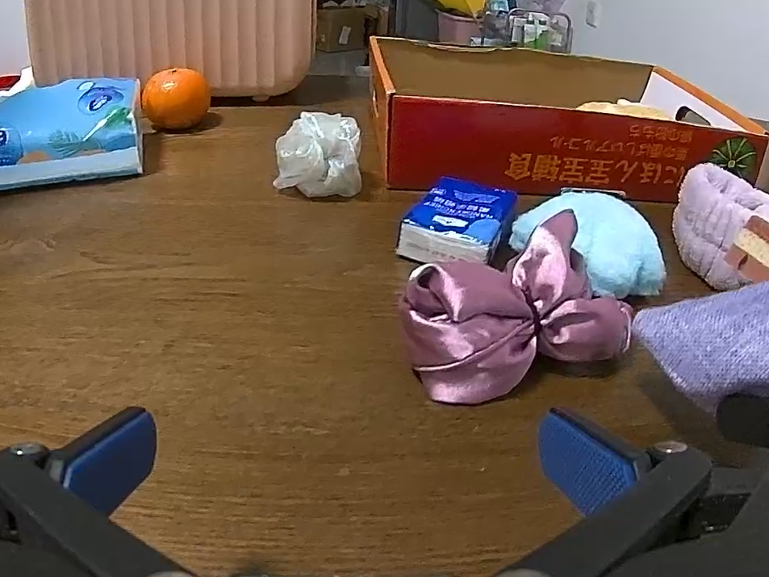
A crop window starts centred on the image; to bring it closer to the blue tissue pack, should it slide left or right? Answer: left
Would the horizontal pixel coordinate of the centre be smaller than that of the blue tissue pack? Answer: no
